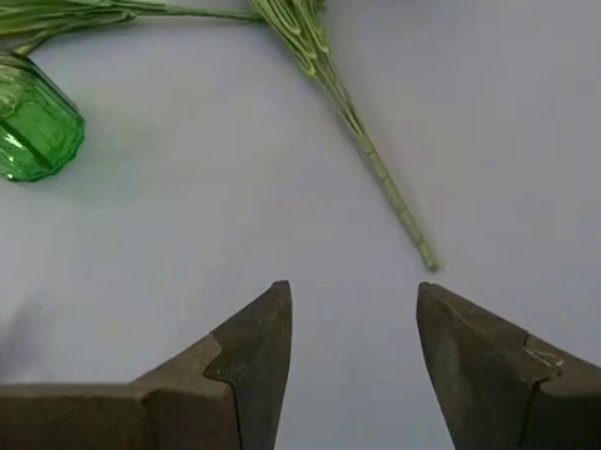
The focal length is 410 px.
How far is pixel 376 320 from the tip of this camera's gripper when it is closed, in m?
0.11

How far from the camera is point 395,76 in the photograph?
25.8cm

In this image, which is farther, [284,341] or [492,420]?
[284,341]

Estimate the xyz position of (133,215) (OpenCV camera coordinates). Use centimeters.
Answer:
(-9.7, -0.5, 24.1)

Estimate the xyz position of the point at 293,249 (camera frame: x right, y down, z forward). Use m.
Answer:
(-0.004, 0.014, 0.226)

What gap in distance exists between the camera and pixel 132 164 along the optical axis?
25.2cm

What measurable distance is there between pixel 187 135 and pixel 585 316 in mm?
247

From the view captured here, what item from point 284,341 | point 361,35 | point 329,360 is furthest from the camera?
point 361,35

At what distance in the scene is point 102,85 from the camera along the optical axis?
0.27 meters

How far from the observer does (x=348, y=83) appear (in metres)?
0.26

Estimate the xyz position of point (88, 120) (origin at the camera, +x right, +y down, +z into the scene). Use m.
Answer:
(-0.136, -0.067, 0.266)

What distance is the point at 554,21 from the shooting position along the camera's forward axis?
10.34 inches

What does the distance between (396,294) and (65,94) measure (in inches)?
9.76

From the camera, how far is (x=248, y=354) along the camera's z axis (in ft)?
0.22

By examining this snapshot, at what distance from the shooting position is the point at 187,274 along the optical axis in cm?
22.6

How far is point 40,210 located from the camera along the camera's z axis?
24.7cm

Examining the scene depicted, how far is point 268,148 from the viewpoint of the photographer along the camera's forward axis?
9.76 inches

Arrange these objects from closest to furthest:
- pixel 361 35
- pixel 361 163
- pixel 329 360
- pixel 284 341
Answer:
pixel 284 341 → pixel 329 360 → pixel 361 163 → pixel 361 35

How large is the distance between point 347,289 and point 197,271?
0.08m

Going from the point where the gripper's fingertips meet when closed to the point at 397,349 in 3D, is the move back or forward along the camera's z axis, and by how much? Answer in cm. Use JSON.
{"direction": "forward", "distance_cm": 9.5}

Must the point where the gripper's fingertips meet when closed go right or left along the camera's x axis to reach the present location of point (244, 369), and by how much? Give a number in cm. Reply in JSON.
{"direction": "left", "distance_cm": 2.4}

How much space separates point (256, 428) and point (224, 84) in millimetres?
237

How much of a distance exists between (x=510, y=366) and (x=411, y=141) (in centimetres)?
19.7

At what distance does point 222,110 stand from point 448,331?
21.6 cm

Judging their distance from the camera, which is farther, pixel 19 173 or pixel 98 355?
pixel 19 173

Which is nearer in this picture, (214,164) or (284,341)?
(284,341)

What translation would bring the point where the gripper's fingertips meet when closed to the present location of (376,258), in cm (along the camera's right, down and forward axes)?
(2.6, -0.2, 11.1)
